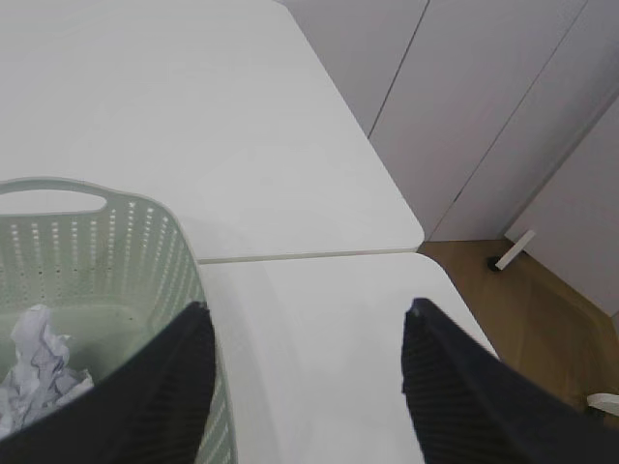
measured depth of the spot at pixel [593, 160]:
1297mm.
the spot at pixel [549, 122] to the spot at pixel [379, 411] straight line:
1172mm.
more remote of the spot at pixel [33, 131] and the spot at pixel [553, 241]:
The spot at pixel [553, 241].
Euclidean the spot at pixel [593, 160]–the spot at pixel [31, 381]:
1415mm.
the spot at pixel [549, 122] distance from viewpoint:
1277mm.
